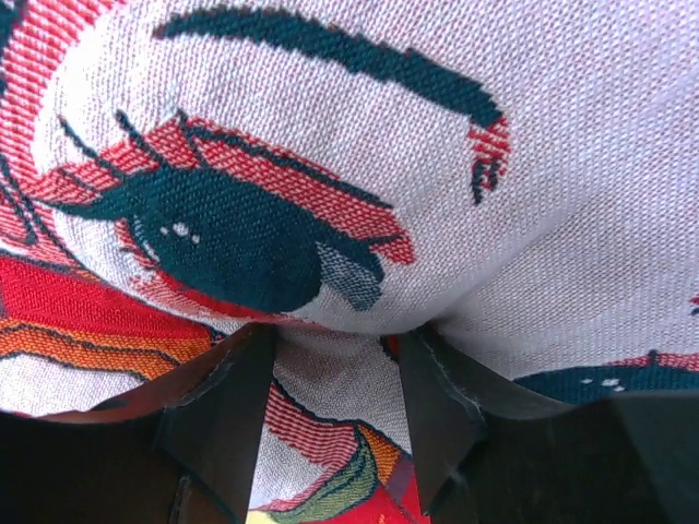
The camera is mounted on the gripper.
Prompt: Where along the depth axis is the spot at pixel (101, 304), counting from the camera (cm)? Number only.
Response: 13.5

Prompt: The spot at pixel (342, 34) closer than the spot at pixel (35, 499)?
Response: no

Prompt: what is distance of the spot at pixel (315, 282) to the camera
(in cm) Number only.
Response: 10.6

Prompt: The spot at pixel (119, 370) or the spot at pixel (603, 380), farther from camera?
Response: spot at pixel (119, 370)

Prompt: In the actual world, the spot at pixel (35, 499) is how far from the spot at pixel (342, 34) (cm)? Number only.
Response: 7.6

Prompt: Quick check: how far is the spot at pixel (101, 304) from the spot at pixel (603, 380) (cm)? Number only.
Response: 15.0

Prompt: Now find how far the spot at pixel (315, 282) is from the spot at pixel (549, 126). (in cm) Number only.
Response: 6.1

